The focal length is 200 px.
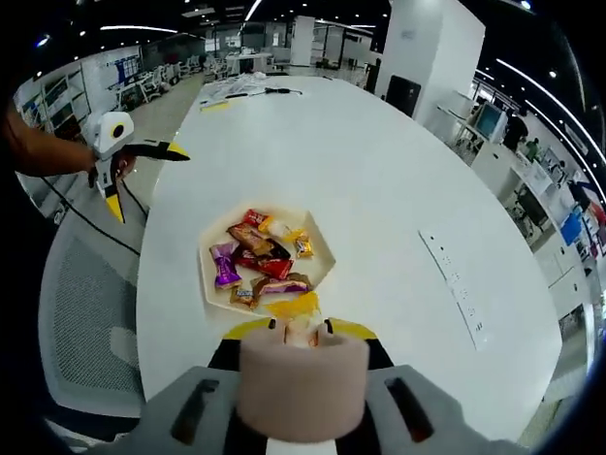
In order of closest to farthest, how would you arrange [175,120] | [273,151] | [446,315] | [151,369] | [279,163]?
[151,369], [446,315], [279,163], [273,151], [175,120]

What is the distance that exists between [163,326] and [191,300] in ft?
0.223

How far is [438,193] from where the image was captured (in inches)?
20.03

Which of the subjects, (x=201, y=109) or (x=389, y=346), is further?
(x=201, y=109)

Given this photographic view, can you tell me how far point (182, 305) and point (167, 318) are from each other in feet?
0.121

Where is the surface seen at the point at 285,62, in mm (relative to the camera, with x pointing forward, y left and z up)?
(4524, 499, 4808)

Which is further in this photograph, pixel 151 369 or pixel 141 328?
pixel 141 328

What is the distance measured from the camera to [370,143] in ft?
2.095

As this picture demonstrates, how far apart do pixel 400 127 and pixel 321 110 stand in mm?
384

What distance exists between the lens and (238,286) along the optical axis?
286mm

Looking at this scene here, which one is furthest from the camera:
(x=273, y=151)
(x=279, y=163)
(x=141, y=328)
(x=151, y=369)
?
(x=273, y=151)

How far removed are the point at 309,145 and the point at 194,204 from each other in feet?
1.208

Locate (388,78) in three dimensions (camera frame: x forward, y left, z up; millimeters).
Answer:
(2263, -1273, 2240)

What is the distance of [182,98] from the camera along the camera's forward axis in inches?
137.07

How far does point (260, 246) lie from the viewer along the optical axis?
0.315m

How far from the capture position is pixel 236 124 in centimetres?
64.7

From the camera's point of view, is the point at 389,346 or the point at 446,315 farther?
the point at 446,315

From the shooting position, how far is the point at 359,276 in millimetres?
327

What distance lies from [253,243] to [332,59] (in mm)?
7100

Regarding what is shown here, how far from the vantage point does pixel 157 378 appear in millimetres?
180

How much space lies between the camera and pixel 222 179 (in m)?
0.447

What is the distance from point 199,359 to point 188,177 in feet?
1.361

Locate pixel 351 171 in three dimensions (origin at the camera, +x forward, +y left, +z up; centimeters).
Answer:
(51.1, -12.6, 14.7)
